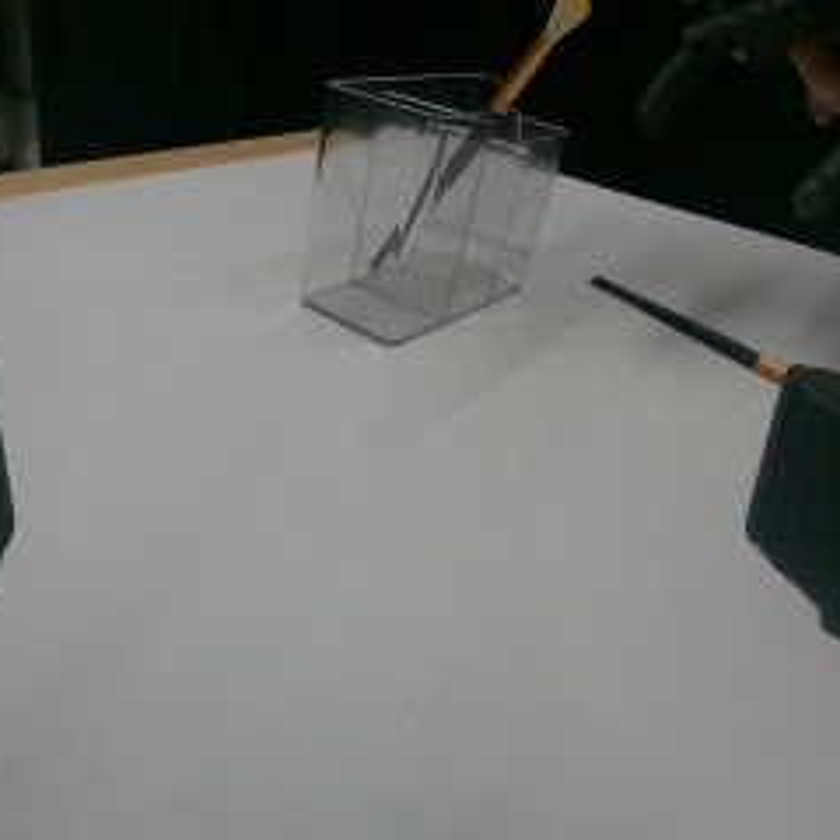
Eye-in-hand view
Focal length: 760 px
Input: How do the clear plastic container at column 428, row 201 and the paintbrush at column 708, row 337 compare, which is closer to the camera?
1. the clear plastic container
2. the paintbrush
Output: 1.
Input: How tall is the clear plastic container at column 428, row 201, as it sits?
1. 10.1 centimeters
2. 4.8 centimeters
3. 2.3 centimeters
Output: 1.
